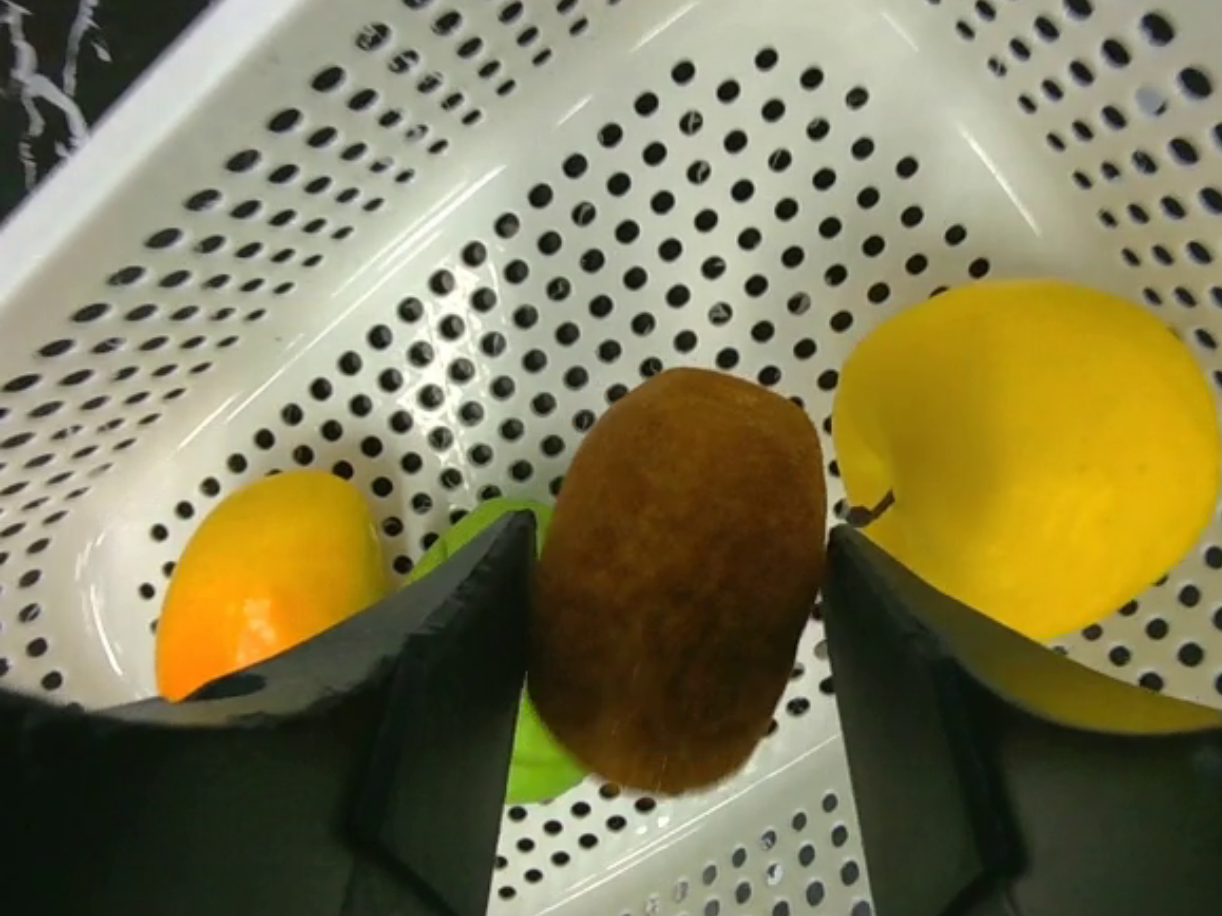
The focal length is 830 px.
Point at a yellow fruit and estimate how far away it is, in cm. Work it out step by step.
Location: (1035, 421)
Edges: (953, 292), (1113, 611)
Apparent span = sqrt((1113 - 953)^2 + (611 - 292)^2) = 357 px
Actual span: about 7.5 cm
Depth = focal length * actual span / apparent span = 830 * 7.5 / 357 = 17.4 cm
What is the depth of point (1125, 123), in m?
0.166
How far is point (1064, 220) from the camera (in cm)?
20.4
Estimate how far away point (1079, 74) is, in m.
0.167
